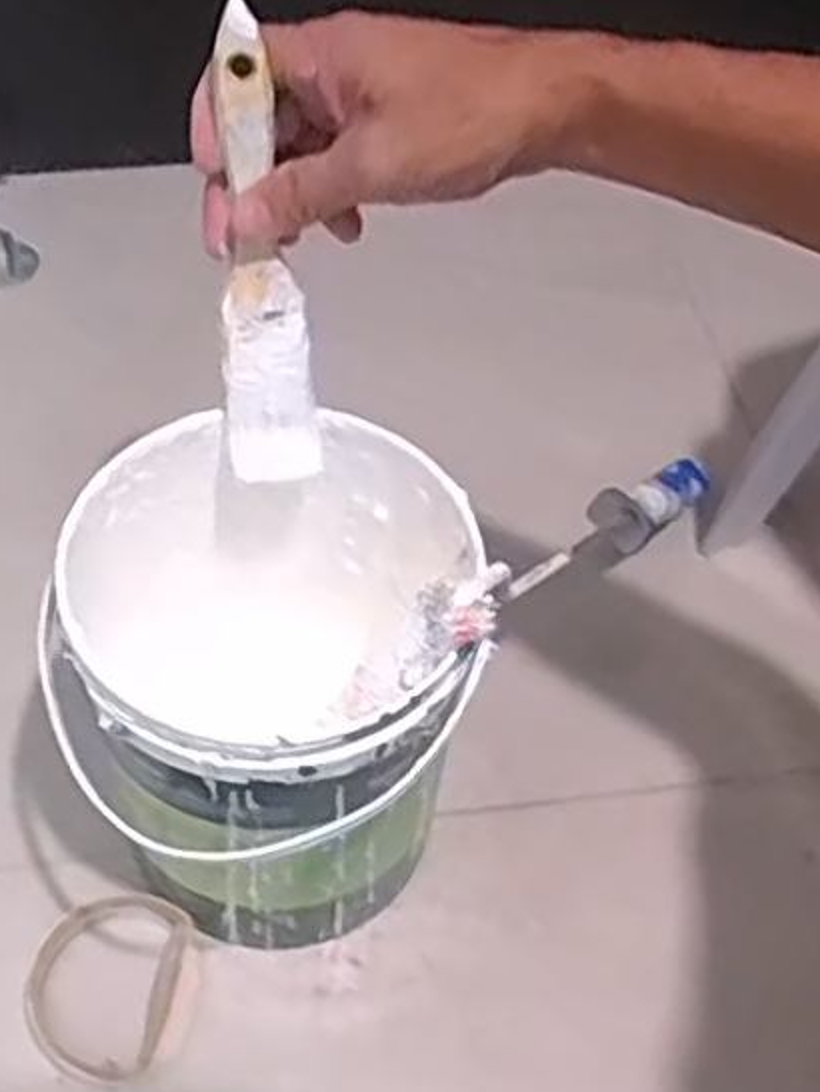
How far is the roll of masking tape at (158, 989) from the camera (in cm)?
59.7
